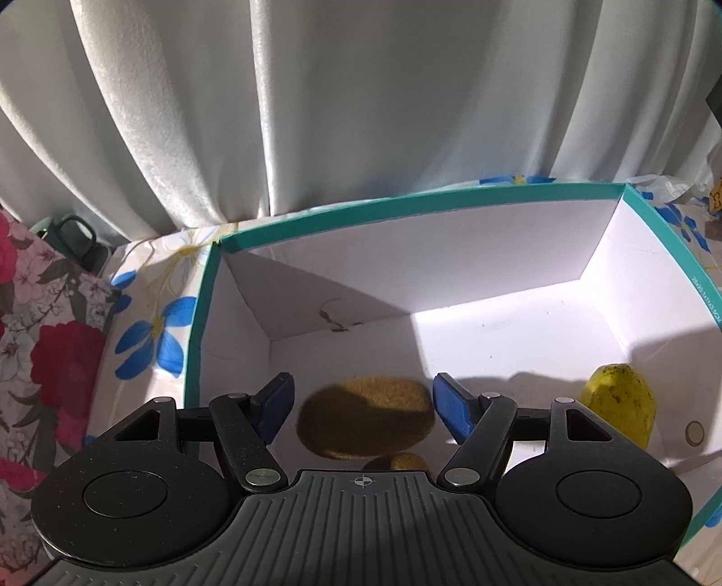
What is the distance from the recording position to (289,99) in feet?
0.792

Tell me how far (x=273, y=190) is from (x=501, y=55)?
0.878 ft

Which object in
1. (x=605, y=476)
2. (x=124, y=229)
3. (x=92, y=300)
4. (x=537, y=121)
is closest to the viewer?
(x=605, y=476)

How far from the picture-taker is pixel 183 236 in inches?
13.52

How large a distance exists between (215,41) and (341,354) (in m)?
0.270

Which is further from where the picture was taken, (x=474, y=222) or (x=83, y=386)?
(x=83, y=386)

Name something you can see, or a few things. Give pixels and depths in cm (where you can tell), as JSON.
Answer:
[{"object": "yellow-green fruit", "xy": [618, 405], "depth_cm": 14.2}, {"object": "brown kiwi", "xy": [365, 419]}, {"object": "teal-rimmed white box", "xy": [406, 208], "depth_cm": 18.0}, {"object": "small round coin-like disc", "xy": [695, 435]}]

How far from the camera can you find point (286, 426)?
0.693 ft

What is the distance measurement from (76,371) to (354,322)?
259 millimetres

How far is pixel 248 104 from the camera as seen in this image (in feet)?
0.804

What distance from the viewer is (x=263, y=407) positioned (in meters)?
0.102

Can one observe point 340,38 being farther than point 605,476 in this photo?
Yes

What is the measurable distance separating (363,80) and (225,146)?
13.7 cm

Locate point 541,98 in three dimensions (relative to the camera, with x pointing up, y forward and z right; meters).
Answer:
(0.212, 0.276, 0.193)

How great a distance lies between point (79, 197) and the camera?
25.9 centimetres

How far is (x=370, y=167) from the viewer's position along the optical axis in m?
0.329

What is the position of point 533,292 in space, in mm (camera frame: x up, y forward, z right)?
(4, 259, 145)

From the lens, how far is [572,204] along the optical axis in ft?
0.625
